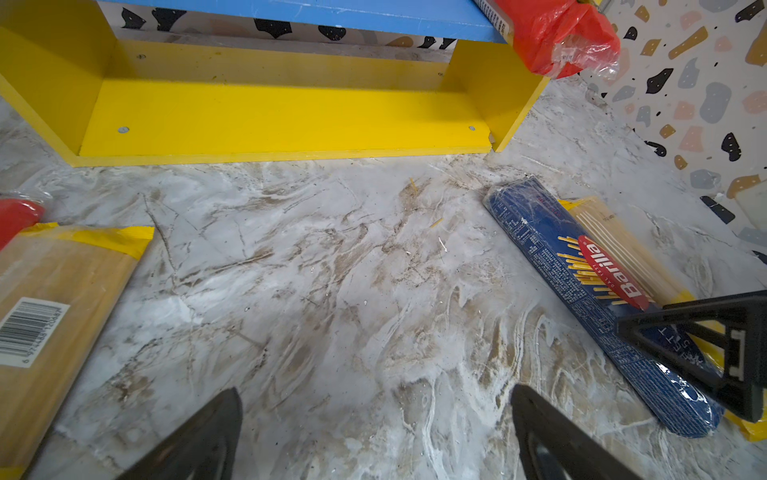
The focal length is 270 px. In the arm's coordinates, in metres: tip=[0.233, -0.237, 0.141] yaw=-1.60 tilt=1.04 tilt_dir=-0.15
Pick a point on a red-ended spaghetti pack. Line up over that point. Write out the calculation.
Red-ended spaghetti pack: pixel (563, 37)
Where the gripper would land: (340, 422)
Gap right in the image ≈ 0.138 m
Gap up in the image ≈ 0.233 m
Image right, in the arm's axes = (cos(yaw), sin(yaw)) = (cos(-1.60), sin(-1.60)) = (-0.029, -1.000)
Image up, in the arm's axes = (-sin(yaw), cos(yaw)) = (1.000, -0.029)
Move = gap right × image right + gap up × image up = 0.138 × (-0.029, -1.000) + 0.233 × (1.000, -0.029) = (0.229, -0.145) m
Target = tip + move = (0.233, -0.237) + (0.229, -0.145) = (0.462, -0.382) m
Length of the move = √(0.229² + (-0.145)²) = 0.271 m
Lined up to begin with (within 0.02 m)? 0.271 ≥ 0.02, so no
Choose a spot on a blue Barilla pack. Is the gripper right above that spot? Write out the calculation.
Blue Barilla pack: pixel (600, 292)
Where the gripper would land: (340, 422)
Gap right in the image ≈ 0.242 m
Gap up in the image ≈ 0.101 m
Image right, in the arm's axes = (cos(yaw), sin(yaw)) = (cos(-1.60), sin(-1.60)) = (-0.029, -1.000)
Image up, in the arm's axes = (-sin(yaw), cos(yaw)) = (1.000, -0.029)
Move = gap right × image right + gap up × image up = 0.242 × (-0.029, -1.000) + 0.101 × (1.000, -0.029) = (0.094, -0.245) m
Target = tip + move = (0.233, -0.237) + (0.094, -0.245) = (0.327, -0.482) m
Length of the move = √(0.094² + (-0.245)²) = 0.262 m
Lined up (within 0.02 m)? 0.262 ≥ 0.02, so no
